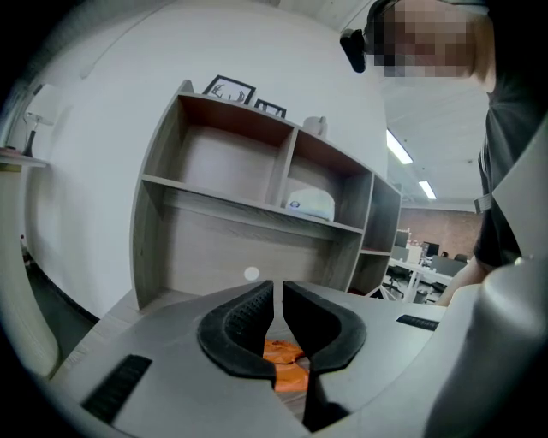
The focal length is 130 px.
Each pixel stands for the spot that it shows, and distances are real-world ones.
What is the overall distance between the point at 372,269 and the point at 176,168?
87.8 centimetres

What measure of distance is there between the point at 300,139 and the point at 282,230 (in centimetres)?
28.0

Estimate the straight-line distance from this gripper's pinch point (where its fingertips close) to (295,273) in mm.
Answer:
385

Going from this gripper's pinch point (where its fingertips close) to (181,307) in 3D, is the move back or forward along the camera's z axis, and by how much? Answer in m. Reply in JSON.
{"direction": "back", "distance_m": 0.051}

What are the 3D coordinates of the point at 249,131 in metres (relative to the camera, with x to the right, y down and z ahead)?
(-0.078, -0.255, 0.331)

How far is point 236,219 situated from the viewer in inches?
14.62

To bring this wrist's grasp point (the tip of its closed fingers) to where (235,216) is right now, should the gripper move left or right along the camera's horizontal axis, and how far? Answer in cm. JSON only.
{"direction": "left", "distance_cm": 12.6}

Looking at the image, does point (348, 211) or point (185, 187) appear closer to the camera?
point (185, 187)

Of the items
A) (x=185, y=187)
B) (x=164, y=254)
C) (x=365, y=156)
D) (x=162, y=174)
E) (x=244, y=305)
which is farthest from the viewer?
(x=365, y=156)

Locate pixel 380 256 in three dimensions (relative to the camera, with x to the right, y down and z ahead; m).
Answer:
(0.486, 0.176, 0.499)

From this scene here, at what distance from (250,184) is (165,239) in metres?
0.308

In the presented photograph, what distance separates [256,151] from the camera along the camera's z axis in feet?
1.247

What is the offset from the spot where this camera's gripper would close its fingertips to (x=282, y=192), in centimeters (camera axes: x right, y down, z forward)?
(0.6, -11.3, 17.3)

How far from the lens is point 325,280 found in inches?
19.10

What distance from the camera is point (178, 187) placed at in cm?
21.6

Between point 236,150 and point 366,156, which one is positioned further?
point 366,156

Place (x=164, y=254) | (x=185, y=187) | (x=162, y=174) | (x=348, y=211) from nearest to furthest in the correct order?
(x=185, y=187) → (x=162, y=174) → (x=164, y=254) → (x=348, y=211)

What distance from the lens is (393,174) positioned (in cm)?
258.1

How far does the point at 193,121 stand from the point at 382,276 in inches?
36.92

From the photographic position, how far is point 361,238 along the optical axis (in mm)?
377

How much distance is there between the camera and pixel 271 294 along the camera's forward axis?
0.315 feet

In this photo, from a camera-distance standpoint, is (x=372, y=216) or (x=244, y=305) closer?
(x=244, y=305)

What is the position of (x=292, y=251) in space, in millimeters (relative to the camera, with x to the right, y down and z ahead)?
(56, 114, 446)

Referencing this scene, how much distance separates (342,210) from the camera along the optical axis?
1.581ft

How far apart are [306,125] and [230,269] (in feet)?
1.677

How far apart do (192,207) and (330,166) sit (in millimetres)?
474

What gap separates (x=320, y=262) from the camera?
48.9 cm
